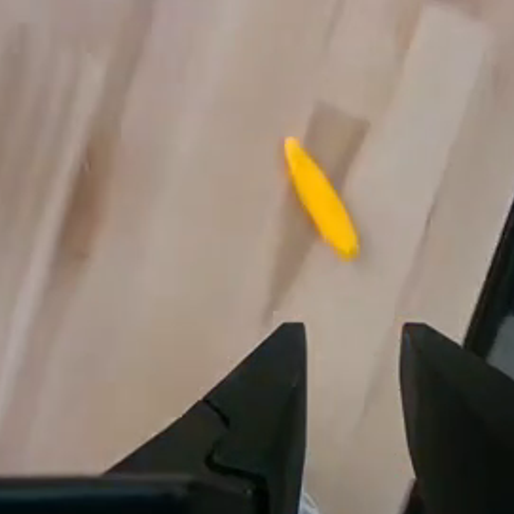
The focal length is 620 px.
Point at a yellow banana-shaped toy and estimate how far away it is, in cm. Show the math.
Pixel: (313, 188)
Edges: (285, 142), (354, 255)
Size in the image = sqrt((354 - 285)^2 + (255 - 142)^2) = 132 px
True size: about 6.7 cm
Depth = focal length * true size / size in the image = 620 * 6.7 / 132 = 31.5 cm
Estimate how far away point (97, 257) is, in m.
0.287
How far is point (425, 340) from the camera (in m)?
0.099
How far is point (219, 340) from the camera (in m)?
0.319
